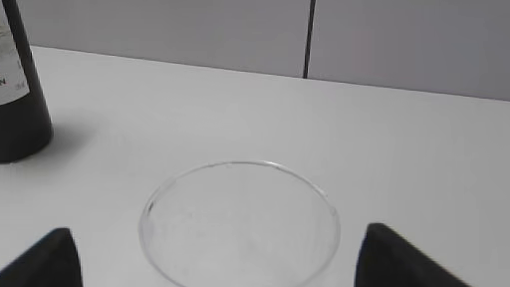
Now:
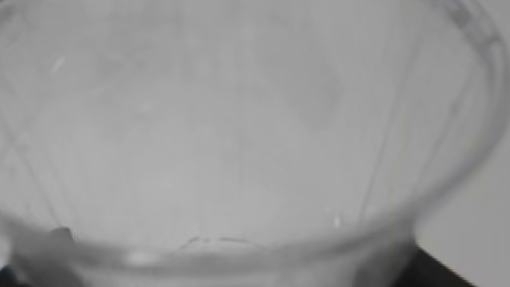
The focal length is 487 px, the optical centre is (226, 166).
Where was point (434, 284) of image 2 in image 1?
on the gripper
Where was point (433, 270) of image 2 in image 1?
on the gripper
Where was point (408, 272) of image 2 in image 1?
on the gripper
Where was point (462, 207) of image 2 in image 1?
hidden
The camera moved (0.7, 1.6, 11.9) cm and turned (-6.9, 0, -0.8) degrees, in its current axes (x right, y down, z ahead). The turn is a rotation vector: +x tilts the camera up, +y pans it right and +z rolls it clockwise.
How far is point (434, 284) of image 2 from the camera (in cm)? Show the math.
In image 1: it moves with the camera, so can't triangulate
Depth: about 9.0 cm
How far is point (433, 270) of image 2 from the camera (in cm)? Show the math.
In image 1: it moves with the camera, so can't triangulate
Depth: about 9.5 cm
